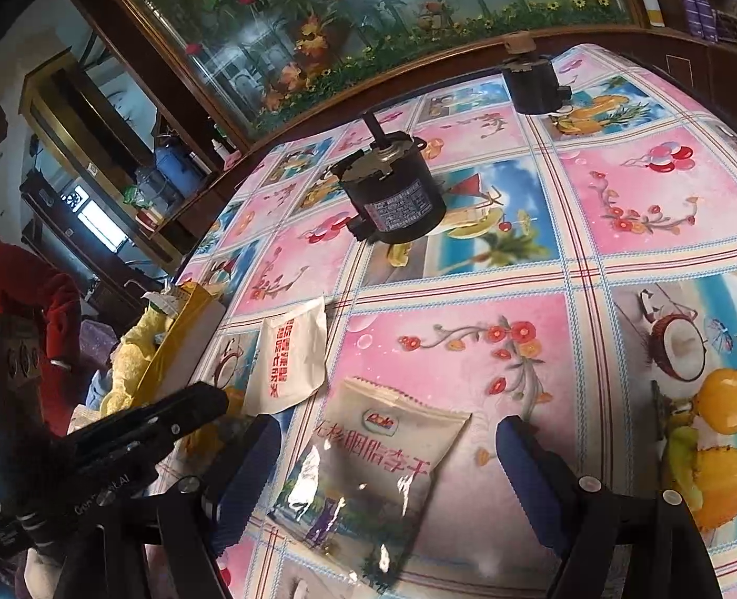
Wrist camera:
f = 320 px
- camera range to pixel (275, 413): 186 mm
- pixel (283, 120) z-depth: 1283 mm
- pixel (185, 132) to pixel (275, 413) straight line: 1735 mm
